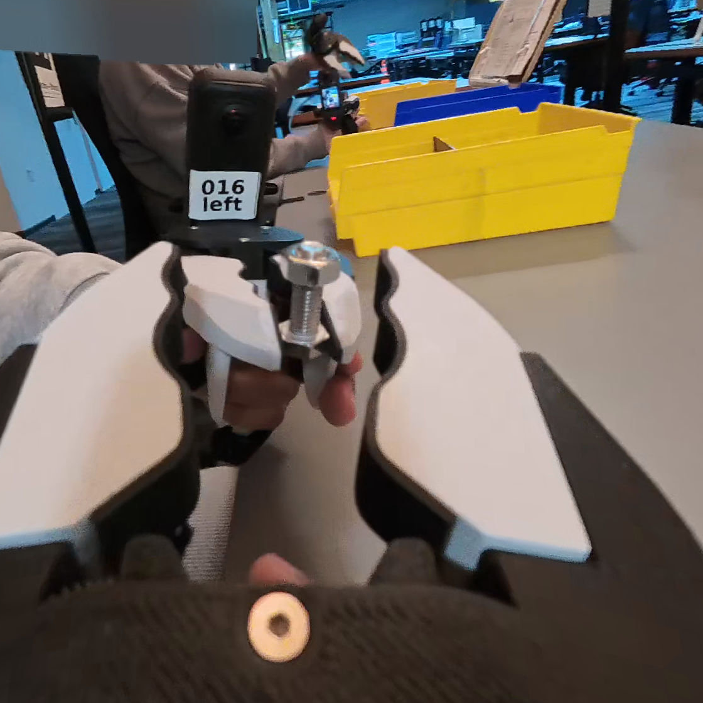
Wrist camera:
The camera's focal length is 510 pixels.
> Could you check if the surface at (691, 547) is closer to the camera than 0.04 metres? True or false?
False.
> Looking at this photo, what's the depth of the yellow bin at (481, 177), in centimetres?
49.9 centimetres.
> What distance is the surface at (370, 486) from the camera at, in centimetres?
8.1 centimetres.
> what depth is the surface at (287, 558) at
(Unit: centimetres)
24.2 centimetres.
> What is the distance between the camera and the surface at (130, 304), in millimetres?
97 millimetres.
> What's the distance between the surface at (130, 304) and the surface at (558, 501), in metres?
0.080 metres.
